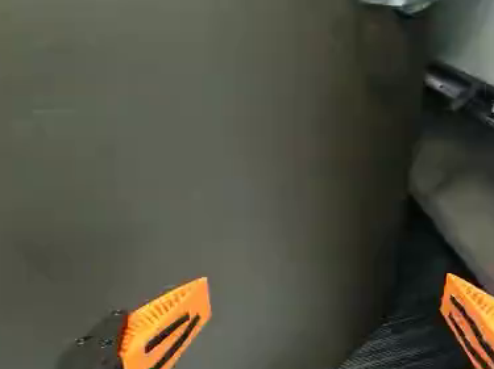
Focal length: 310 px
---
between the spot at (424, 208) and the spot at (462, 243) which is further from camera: the spot at (424, 208)
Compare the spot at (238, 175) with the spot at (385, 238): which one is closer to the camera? the spot at (238, 175)
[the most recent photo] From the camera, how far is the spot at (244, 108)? 396 mm
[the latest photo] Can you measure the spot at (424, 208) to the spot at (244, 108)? 1345 mm
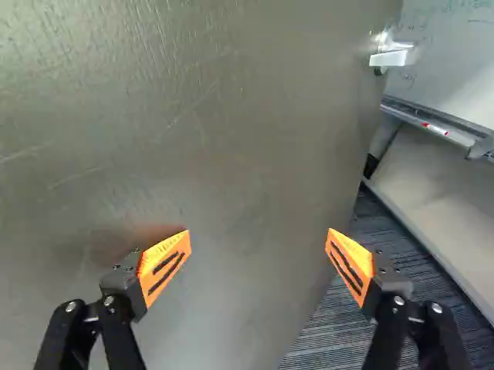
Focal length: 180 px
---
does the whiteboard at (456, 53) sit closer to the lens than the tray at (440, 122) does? yes
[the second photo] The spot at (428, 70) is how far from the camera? 773 mm
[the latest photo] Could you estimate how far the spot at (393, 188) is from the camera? 1237 mm
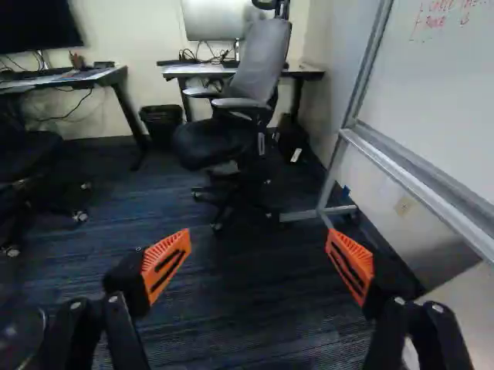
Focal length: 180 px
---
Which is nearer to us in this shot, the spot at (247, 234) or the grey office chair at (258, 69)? the grey office chair at (258, 69)
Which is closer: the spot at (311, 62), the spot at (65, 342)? the spot at (65, 342)
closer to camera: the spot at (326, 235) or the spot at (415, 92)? the spot at (415, 92)
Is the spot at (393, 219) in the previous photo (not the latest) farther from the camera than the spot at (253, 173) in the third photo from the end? yes
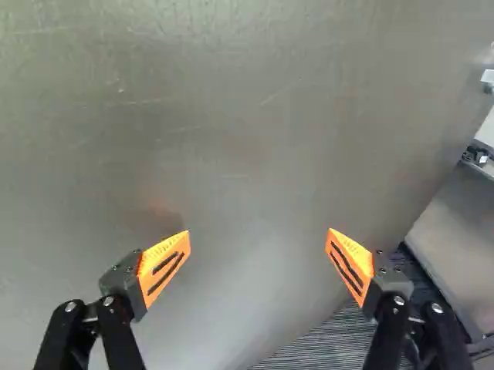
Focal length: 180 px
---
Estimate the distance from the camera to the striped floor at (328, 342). 794 mm
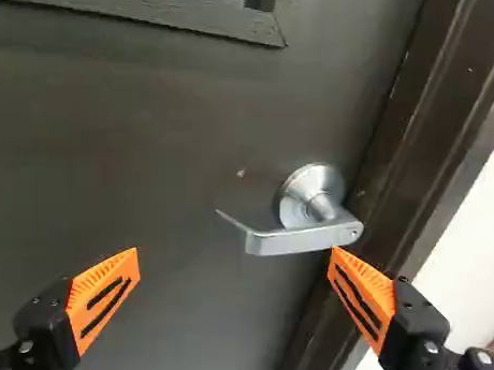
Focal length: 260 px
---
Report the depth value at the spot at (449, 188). 250 mm
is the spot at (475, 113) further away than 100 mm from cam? yes
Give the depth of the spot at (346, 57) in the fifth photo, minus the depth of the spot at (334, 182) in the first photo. -284 mm
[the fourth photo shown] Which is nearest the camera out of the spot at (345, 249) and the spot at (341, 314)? the spot at (345, 249)
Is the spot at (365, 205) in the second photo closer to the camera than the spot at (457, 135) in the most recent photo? no
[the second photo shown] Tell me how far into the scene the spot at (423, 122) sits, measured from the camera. 807 mm
